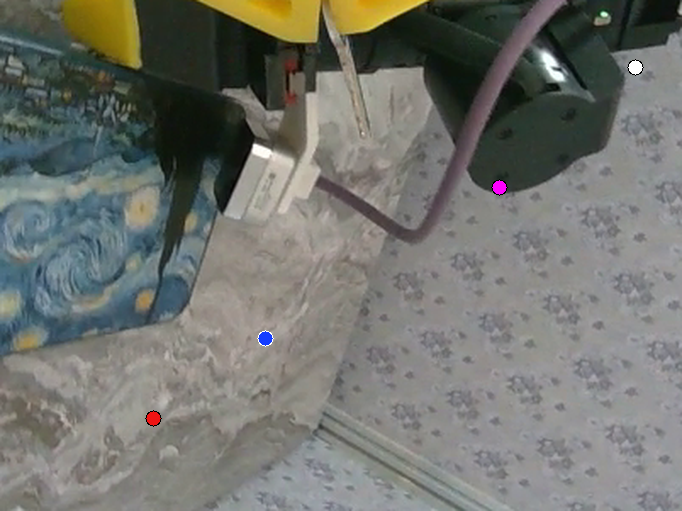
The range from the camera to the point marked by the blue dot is 26.1 in.
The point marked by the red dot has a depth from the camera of 21.4 in.
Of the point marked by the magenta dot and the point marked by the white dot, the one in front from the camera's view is the point marked by the magenta dot.
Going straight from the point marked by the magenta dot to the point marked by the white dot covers 22.6 in.
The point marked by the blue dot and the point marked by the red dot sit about 6.0 in from each other.
